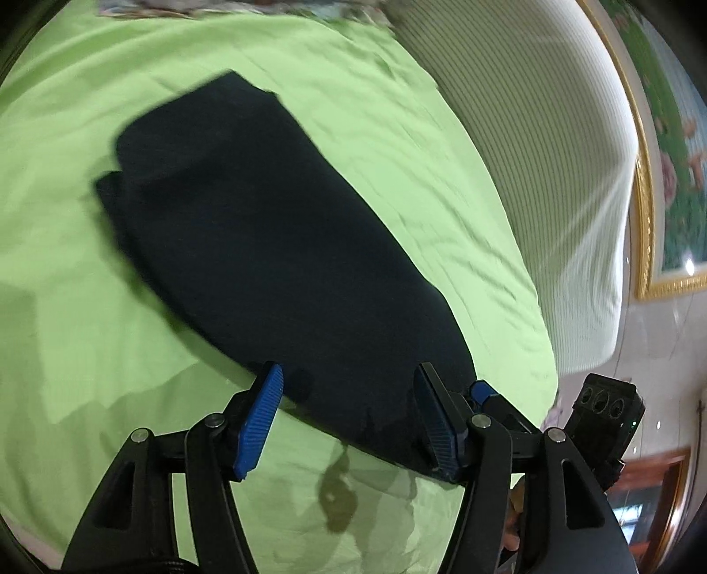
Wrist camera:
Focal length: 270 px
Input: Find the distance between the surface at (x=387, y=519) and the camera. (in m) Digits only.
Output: 0.215
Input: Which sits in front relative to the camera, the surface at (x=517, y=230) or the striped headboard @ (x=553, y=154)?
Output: striped headboard @ (x=553, y=154)
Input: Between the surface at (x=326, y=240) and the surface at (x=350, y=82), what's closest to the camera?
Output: surface at (x=326, y=240)
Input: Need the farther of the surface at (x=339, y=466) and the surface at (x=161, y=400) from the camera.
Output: surface at (x=339, y=466)
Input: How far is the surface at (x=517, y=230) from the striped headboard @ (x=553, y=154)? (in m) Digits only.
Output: 0.191
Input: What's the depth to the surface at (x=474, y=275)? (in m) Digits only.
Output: 0.366
